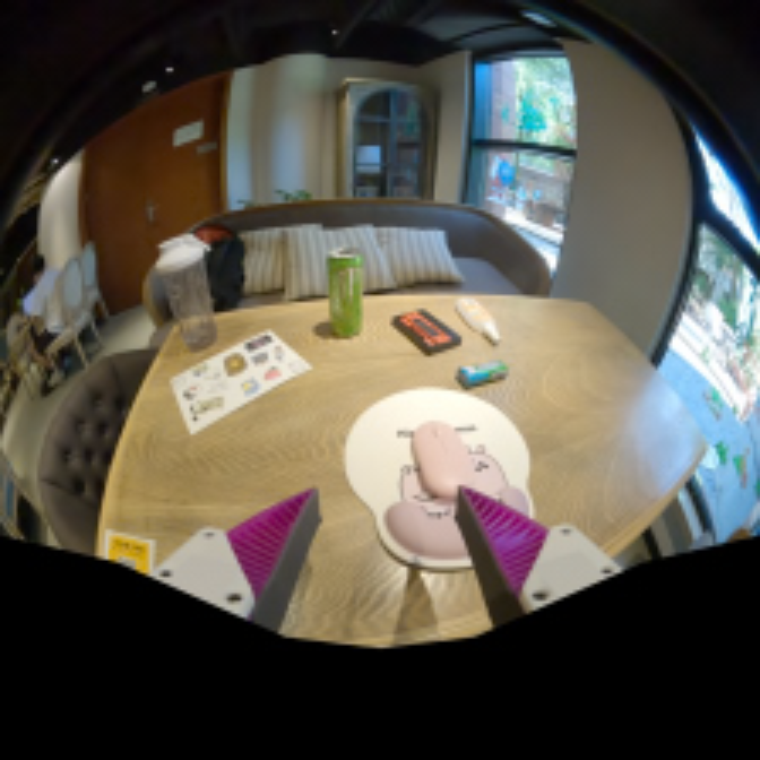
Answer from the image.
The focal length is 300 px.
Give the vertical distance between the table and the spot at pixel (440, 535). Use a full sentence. Relative to the table, the height of the spot at pixel (440, 535) is 1.8 cm.
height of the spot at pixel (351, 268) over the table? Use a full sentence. The spot at pixel (351, 268) is 12.9 cm above the table.
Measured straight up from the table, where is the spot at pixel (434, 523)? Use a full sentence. Measured up from the table, the spot at pixel (434, 523) is at 1.9 cm.
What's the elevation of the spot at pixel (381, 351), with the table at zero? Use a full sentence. Measured up from the table, the spot at pixel (381, 351) is at 0.0 cm.
